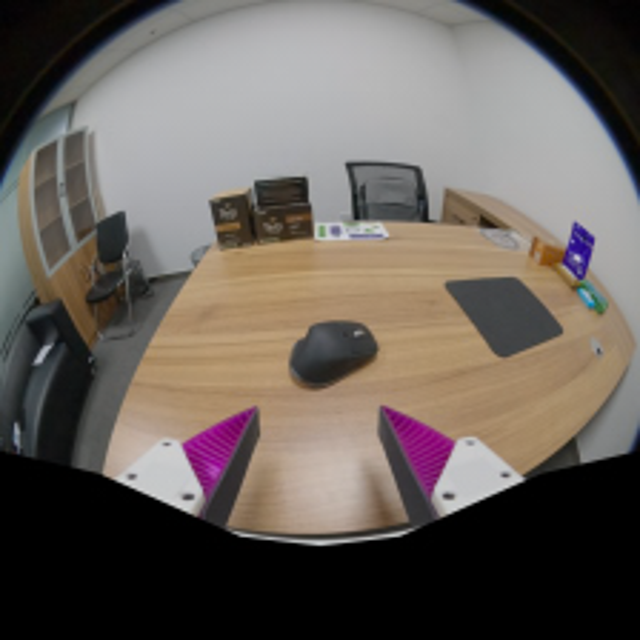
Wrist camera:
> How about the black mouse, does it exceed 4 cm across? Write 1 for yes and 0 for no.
1
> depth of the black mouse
about 29.2 cm
